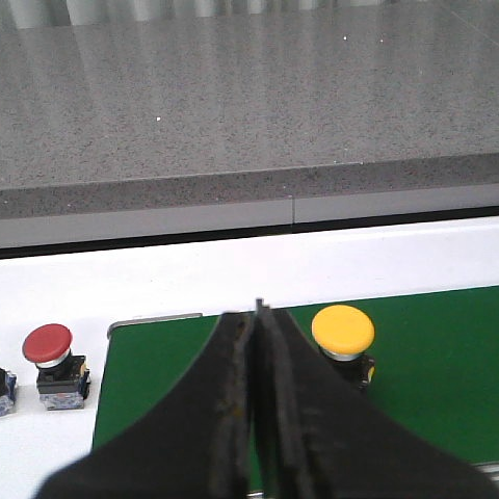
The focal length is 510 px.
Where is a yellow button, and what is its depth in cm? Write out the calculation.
Position in the image: (344, 332)
Edges: (312, 329), (373, 329)
Span in pixels = 373 - 312 = 61 px
Real span: about 4.1 cm
Depth = focal length * real span / span in pixels = 510 * 4.1 / 61 = 34.3 cm
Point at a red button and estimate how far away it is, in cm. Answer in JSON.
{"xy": [48, 342], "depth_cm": 41.7}
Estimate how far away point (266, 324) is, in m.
0.103
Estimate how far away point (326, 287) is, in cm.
55.3
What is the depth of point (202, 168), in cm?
57.6
